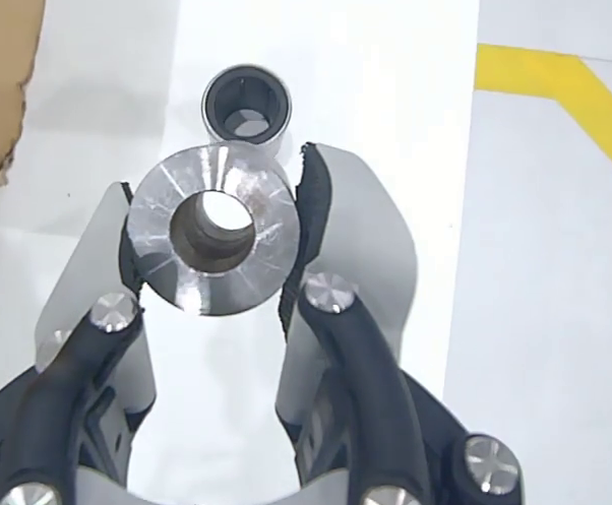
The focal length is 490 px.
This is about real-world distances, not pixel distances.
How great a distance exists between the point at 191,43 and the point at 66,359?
12.05 inches

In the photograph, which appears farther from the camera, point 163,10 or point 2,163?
point 163,10

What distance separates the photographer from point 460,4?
13.72 inches

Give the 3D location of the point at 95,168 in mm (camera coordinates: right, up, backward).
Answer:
(-152, 59, -324)

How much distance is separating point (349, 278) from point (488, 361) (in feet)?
3.141

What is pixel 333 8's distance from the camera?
1.113 ft

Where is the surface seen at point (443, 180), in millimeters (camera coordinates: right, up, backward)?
(93, 50, -349)

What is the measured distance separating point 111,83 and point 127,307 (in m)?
0.292

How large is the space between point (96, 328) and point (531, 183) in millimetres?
1022

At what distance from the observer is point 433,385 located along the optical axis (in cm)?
34.9

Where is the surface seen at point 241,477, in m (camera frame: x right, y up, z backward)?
(-0.046, -0.149, -0.337)

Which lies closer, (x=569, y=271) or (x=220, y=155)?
(x=220, y=155)

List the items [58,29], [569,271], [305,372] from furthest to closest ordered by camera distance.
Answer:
[569,271], [58,29], [305,372]

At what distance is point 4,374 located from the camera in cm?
31.9

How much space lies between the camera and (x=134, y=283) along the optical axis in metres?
0.103

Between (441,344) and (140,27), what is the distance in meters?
0.309

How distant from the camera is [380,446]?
7.2 cm

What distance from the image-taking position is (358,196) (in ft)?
0.339

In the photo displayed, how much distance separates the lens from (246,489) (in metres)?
0.337

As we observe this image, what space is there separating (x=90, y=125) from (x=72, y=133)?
0.048ft

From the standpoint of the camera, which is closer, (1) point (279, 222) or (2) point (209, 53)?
(1) point (279, 222)

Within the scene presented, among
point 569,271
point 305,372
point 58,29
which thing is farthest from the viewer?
point 569,271

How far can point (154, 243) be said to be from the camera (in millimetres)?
101
